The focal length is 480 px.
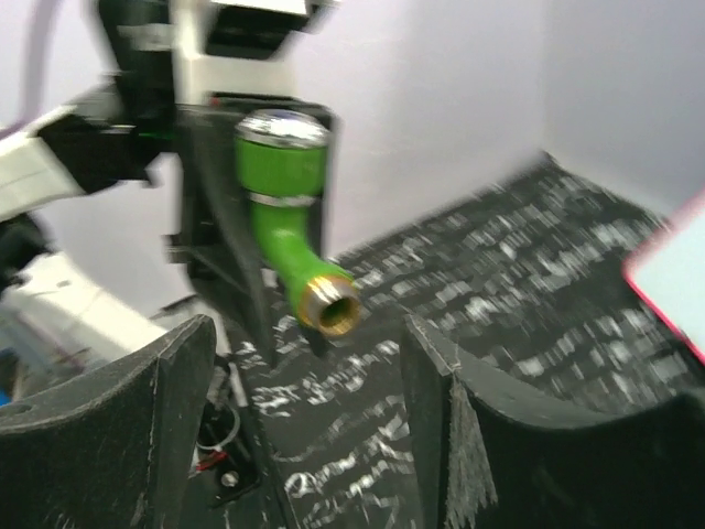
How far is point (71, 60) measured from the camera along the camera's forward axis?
60.8 centimetres

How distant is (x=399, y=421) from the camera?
593mm

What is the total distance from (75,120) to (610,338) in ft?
2.080

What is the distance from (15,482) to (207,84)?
0.661 feet

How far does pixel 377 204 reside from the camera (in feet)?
3.044

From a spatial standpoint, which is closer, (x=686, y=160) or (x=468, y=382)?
(x=468, y=382)

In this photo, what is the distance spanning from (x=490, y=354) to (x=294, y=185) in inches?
20.19

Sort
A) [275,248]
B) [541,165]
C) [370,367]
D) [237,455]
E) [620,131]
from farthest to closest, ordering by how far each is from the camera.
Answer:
[541,165], [620,131], [370,367], [237,455], [275,248]

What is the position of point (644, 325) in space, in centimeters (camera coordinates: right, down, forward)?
(37.7, 7.9, 63.0)

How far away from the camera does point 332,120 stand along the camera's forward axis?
240mm

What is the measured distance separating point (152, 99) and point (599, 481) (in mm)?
307

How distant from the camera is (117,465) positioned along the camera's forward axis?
0.078m

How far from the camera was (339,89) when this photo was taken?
782 mm

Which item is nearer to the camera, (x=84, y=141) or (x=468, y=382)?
(x=468, y=382)

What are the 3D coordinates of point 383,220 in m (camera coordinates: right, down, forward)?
(0.060, -0.084, 0.931)

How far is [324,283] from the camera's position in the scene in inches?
6.99

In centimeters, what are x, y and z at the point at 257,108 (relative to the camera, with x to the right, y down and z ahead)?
(-4.5, -7.4, 22.5)

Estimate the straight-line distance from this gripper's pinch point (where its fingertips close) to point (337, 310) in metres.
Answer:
0.037

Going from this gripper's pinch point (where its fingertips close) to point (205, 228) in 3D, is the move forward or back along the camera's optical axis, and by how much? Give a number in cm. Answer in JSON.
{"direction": "forward", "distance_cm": 8.7}

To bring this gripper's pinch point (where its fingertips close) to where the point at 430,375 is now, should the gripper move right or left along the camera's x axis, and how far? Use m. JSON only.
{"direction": "right", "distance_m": 0.032}

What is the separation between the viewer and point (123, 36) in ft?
0.846

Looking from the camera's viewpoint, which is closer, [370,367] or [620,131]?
[370,367]

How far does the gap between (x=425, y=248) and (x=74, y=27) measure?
61.0cm

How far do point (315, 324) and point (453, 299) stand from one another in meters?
0.581

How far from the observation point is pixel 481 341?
65.7 centimetres

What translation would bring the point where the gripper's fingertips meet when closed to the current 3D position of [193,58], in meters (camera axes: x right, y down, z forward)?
(-0.057, -0.113, 0.065)

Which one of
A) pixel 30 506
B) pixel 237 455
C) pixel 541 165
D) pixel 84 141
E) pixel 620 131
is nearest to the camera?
pixel 30 506
